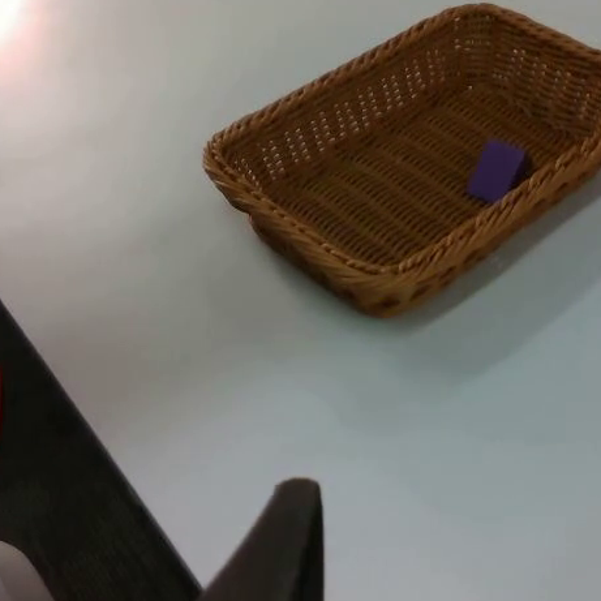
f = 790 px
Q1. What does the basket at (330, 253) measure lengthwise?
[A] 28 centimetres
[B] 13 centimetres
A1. A

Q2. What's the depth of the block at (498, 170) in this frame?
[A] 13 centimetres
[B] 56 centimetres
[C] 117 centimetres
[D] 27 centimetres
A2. B

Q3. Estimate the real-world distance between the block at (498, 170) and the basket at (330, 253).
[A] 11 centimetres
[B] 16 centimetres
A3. B

